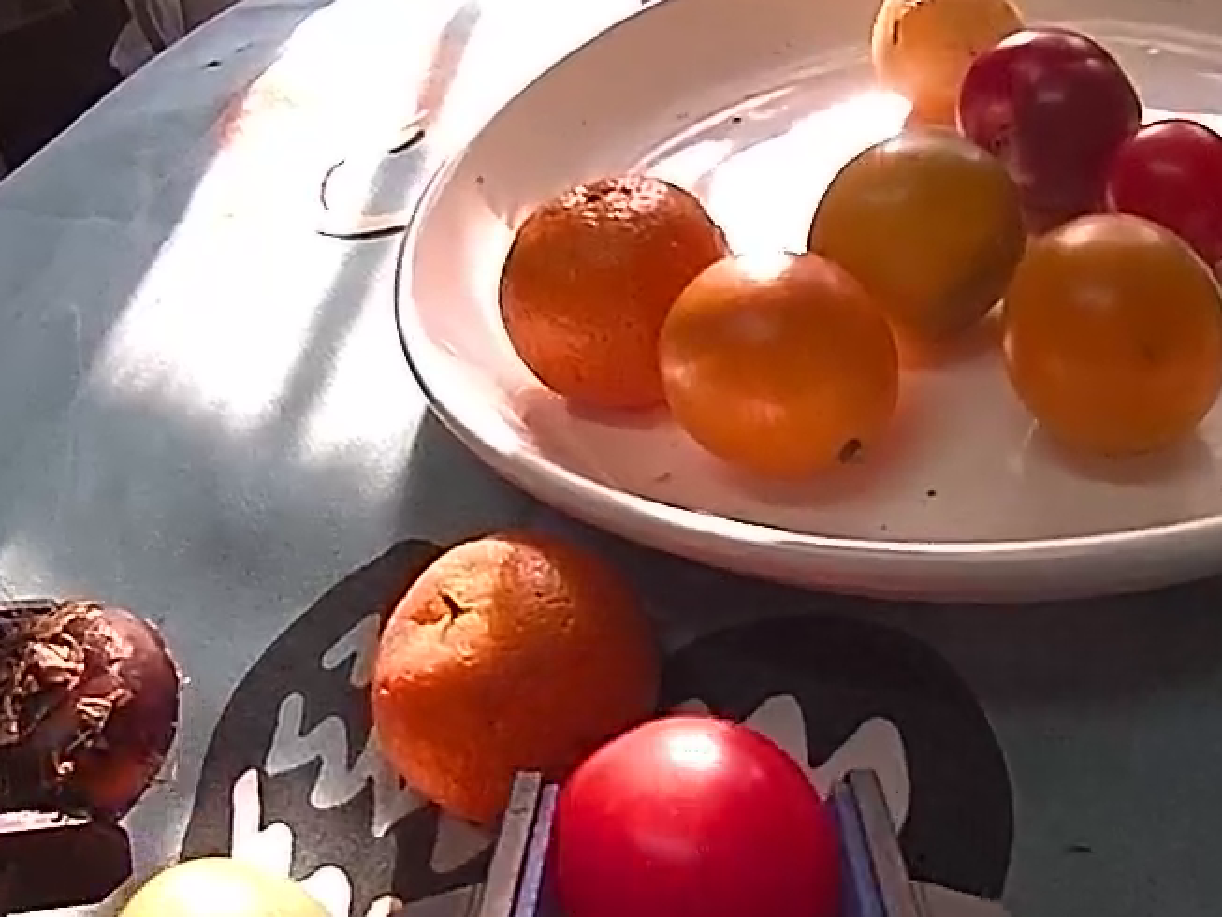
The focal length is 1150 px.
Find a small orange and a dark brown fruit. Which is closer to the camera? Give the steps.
Small orange: pixel (599, 262), depth ≈ 20.2 cm
Dark brown fruit: pixel (68, 719), depth ≈ 15.0 cm
Depths: 15.0 < 20.2
Answer: dark brown fruit
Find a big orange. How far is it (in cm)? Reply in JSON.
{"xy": [1118, 313], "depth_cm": 16.6}
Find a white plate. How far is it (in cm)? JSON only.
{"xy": [743, 87], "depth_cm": 31.0}
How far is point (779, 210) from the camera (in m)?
0.265
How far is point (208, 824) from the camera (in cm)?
19.1
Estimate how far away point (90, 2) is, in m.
1.375
